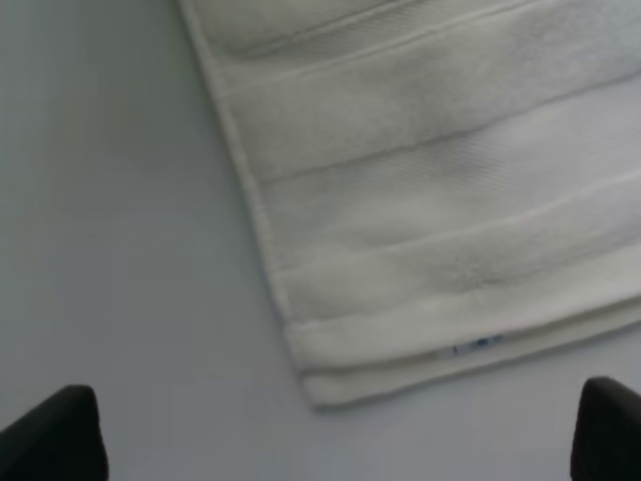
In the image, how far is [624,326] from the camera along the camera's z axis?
0.650ft

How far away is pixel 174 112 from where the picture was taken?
189mm

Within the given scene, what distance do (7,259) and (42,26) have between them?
75mm

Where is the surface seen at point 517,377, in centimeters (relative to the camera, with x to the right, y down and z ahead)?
(6.5, 4.5, 20.4)

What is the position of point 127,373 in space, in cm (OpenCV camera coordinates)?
(-6.6, 4.5, 20.9)

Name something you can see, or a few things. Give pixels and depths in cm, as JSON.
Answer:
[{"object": "towel", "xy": [432, 200], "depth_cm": 19.1}]

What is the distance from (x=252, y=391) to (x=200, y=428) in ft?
0.08

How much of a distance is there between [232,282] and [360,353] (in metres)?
0.05

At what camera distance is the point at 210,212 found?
196mm

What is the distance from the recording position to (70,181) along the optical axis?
196 millimetres

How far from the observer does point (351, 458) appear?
21.4 centimetres

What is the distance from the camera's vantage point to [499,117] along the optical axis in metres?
0.18

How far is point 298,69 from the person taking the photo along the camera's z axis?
0.603 feet

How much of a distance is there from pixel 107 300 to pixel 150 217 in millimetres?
32

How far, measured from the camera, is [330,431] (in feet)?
0.69
